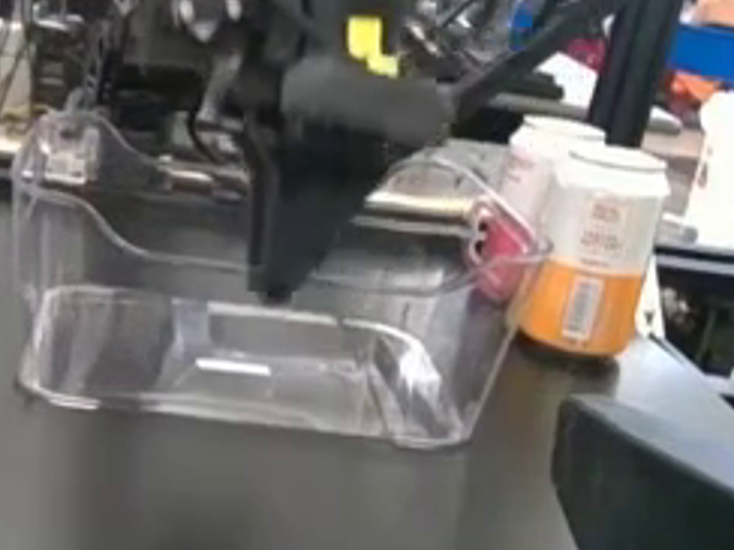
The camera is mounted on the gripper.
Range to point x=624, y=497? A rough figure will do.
10 centimeters
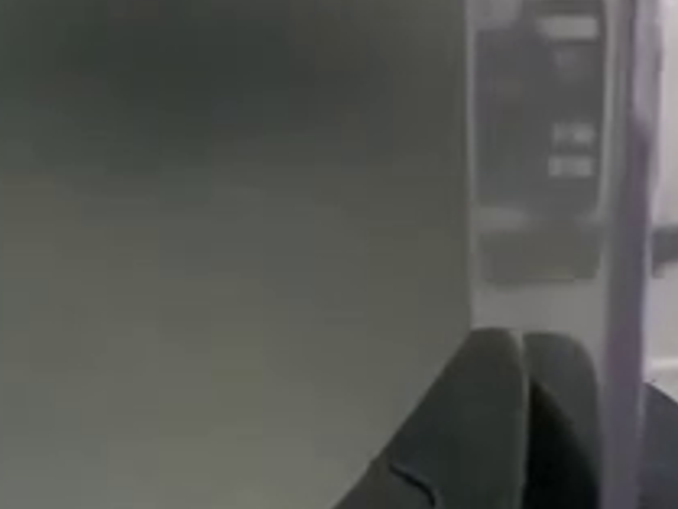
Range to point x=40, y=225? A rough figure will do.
19 centimeters
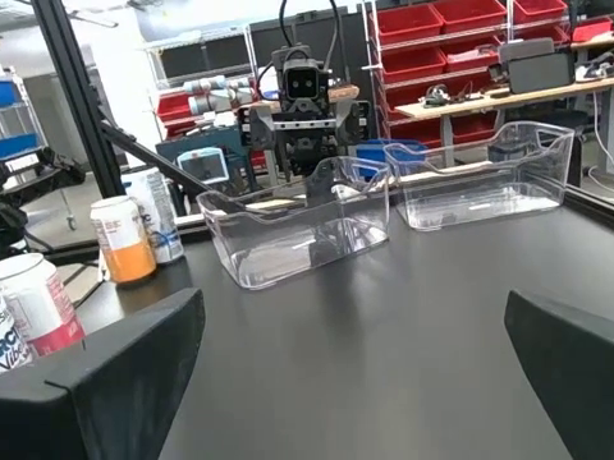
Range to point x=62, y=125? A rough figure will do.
402 centimeters
